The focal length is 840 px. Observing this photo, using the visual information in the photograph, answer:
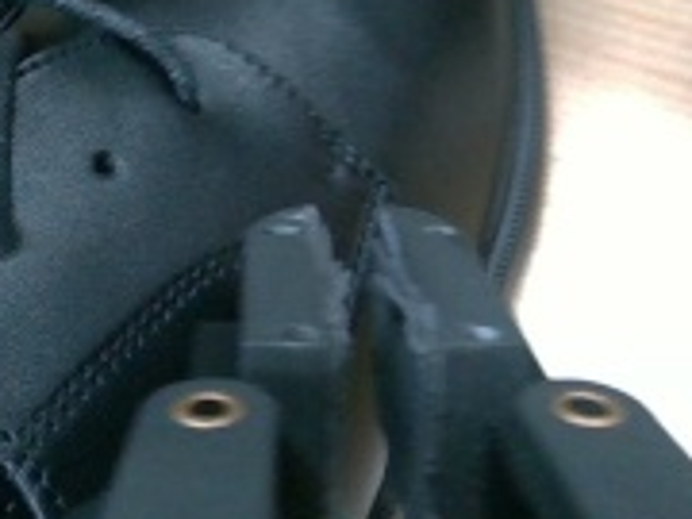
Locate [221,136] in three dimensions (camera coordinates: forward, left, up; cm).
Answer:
(9.7, 1.5, 1.5)

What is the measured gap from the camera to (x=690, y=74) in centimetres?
17.8

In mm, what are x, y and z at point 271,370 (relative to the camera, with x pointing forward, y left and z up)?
(76, 7, -10)

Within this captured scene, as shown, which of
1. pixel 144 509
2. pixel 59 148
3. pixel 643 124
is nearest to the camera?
pixel 144 509

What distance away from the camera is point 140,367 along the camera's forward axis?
0.084m

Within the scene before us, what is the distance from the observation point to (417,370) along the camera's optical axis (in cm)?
7.9

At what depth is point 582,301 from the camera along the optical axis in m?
0.167

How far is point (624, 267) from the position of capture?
167 millimetres

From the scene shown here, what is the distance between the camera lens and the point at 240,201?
0.316 ft

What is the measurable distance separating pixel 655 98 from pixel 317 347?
12.8 cm

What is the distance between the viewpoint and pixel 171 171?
93mm

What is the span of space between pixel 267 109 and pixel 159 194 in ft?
0.067

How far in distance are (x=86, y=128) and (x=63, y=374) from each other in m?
0.027

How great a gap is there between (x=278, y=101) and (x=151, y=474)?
5.7 centimetres

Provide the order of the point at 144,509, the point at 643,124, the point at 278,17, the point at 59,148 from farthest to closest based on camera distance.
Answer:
1. the point at 643,124
2. the point at 278,17
3. the point at 59,148
4. the point at 144,509

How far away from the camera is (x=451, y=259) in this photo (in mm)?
91

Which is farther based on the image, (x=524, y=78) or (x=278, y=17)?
(x=524, y=78)

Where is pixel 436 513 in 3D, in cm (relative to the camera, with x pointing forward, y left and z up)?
(8.1, -0.8, -2.4)

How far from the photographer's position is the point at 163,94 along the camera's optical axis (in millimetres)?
95

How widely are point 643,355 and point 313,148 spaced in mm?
85

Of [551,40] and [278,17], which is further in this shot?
[551,40]

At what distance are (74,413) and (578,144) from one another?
0.130 metres
